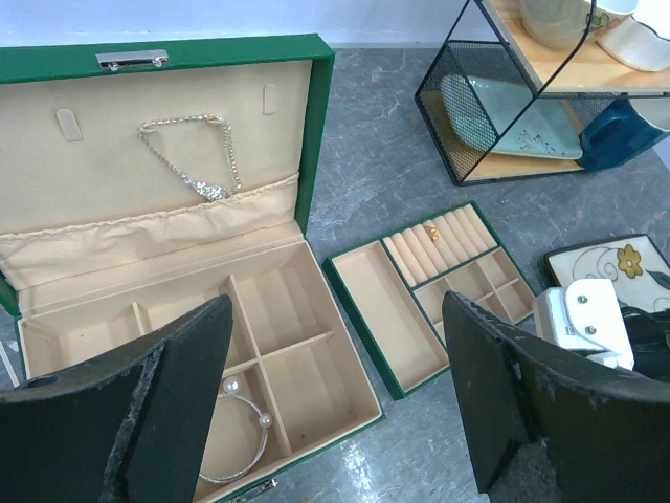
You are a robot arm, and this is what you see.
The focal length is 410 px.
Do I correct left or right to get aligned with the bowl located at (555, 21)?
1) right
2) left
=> 1
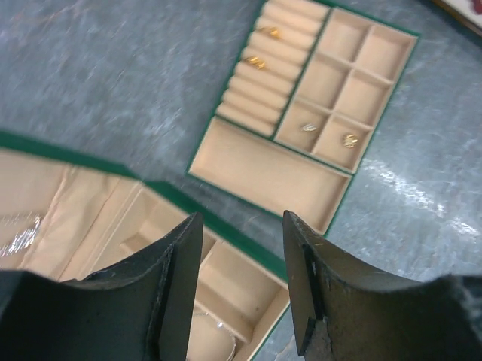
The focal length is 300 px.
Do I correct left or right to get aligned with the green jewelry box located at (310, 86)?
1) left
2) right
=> 2
